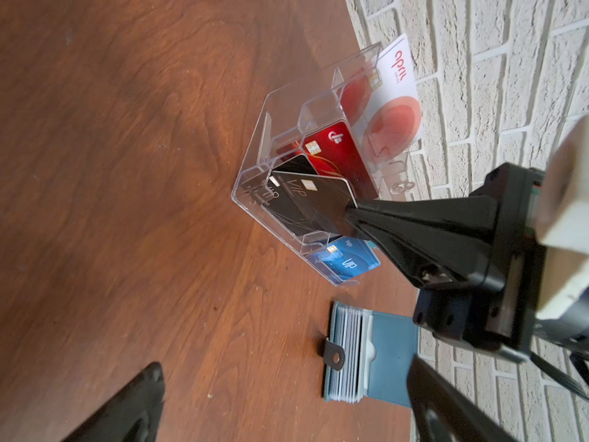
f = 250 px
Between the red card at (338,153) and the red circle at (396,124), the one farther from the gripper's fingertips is the red circle.
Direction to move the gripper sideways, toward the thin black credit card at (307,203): right.
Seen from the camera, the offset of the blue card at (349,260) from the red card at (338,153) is 32 millimeters right, 83 millimeters down and 94 millimeters forward.
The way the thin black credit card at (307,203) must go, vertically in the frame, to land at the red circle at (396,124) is up.
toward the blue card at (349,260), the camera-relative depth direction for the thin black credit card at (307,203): farther
